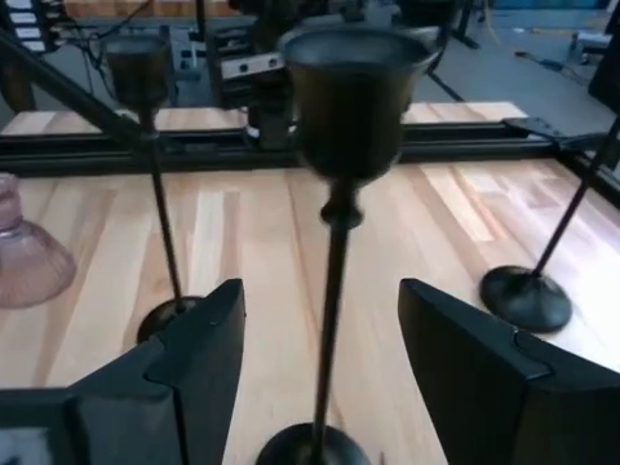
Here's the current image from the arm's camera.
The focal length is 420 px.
[request] Which of these two is further from the camera: the spot at pixel x=619, y=145, the spot at pixel x=499, y=308? Tell me briefly.
[reply] The spot at pixel x=619, y=145 is the more distant one.
[request] Taking the spot at pixel x=388, y=61 as the reference, how far behind it is the spot at pixel x=576, y=52 in depth? Round it. Tell me briefly.
[reply] by 380cm
[request] Which is nearer to the camera, would you say: the spot at pixel x=465, y=353 or the spot at pixel x=56, y=271? Tell me briefly.
[reply] It's the spot at pixel x=465, y=353.
[request] Tell me how far into the scene the spot at pixel x=388, y=119 sits, measured from the camera. Round it. Tell me briefly.
[reply] Depth: 9cm.
